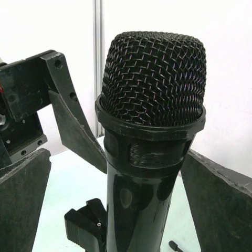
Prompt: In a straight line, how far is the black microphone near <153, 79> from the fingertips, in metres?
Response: 0.079

